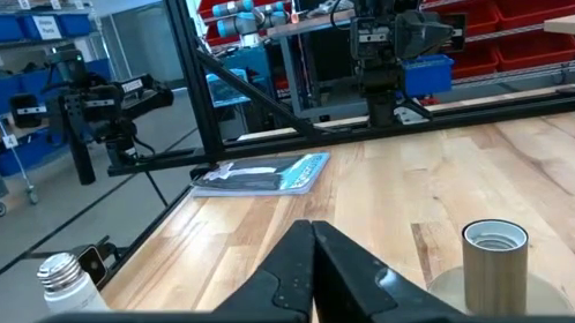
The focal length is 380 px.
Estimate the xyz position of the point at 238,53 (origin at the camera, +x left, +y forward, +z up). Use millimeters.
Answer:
(371, 2818, 811)

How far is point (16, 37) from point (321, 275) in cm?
481.9

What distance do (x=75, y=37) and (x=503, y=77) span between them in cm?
468.7

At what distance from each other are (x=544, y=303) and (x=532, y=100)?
1.749 ft

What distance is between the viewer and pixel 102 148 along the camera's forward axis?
88.1 cm

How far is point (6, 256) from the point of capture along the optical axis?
2.512 m

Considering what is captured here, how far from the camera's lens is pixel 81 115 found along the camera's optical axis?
0.755 metres

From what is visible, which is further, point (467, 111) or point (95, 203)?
point (95, 203)

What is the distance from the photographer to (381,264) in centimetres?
7.6

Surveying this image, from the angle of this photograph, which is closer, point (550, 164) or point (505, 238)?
point (505, 238)

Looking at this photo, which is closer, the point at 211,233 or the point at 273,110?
the point at 211,233

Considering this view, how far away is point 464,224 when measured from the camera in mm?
415

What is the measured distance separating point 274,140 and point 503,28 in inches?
128.91

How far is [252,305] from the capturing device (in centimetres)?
5.8

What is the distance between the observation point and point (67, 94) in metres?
0.734

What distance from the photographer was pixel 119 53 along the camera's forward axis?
4884mm

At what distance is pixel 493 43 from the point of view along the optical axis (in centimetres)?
341.4

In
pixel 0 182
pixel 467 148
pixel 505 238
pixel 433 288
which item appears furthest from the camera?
pixel 0 182

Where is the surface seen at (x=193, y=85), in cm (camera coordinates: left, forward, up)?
(19.3, 76.2, 15.4)

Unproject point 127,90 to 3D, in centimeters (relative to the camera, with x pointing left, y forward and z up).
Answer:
(37.7, 86.9, 16.7)

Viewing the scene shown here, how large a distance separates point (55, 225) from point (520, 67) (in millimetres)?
4148

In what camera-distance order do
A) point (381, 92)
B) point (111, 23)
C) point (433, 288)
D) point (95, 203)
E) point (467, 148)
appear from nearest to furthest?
point (433, 288)
point (467, 148)
point (381, 92)
point (95, 203)
point (111, 23)

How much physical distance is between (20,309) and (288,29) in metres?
2.435
